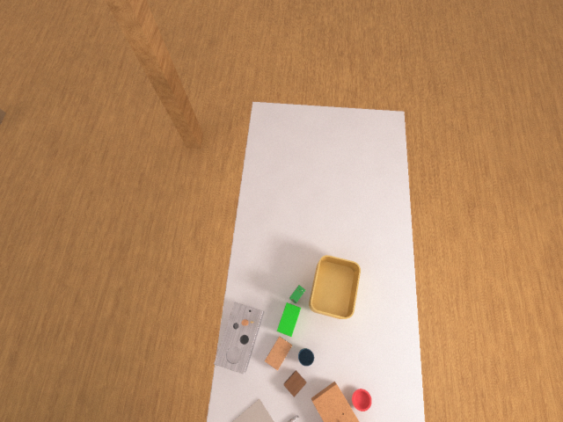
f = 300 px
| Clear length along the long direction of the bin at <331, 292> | 150 mm |
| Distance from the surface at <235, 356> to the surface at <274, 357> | 108 mm |
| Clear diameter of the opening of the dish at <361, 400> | 42 mm |
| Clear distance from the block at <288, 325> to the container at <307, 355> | 41 mm |
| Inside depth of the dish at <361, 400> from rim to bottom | 13 mm |
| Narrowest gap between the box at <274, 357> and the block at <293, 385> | 35 mm |
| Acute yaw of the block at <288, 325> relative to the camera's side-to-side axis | 70 deg |
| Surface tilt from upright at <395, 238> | 90 deg |
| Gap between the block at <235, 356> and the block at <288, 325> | 50 mm |
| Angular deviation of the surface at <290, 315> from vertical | 90 deg |
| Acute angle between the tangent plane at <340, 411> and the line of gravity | 89 deg |
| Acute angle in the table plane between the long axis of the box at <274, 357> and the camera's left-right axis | 57 deg |
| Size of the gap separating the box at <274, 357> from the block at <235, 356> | 40 mm |
